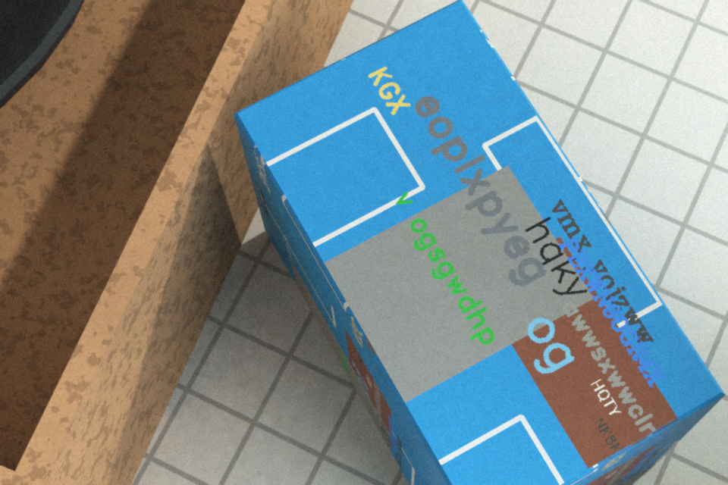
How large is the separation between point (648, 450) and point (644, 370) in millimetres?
32

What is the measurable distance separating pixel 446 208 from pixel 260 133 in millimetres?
48

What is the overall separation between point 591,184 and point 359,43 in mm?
84

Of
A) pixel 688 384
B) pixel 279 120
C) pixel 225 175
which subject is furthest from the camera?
pixel 225 175

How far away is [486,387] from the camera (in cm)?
29.2

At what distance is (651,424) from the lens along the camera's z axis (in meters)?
0.288

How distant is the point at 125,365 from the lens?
322 millimetres

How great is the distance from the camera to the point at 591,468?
0.936 ft

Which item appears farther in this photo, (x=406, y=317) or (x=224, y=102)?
(x=224, y=102)

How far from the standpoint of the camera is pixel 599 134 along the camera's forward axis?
40.0 cm

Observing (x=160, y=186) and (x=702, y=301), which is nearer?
(x=160, y=186)

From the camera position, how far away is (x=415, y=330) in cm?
29.6

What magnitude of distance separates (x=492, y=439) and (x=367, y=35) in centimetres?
16.7

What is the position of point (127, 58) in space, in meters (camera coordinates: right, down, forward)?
(-0.073, -0.057, 0.409)

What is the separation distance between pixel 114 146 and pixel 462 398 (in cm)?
15.8

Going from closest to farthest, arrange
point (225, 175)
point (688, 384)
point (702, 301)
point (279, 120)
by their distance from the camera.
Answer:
point (688, 384), point (279, 120), point (225, 175), point (702, 301)

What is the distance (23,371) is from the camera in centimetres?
37.6

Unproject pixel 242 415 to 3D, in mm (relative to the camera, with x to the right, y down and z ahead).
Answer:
(-34, 49, 373)

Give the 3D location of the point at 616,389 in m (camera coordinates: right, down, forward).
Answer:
(0.055, 0.032, 0.291)

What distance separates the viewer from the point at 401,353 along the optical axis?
29.5cm

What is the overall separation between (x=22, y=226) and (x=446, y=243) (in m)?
0.148

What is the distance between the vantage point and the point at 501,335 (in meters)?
0.296

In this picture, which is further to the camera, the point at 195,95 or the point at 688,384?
the point at 195,95
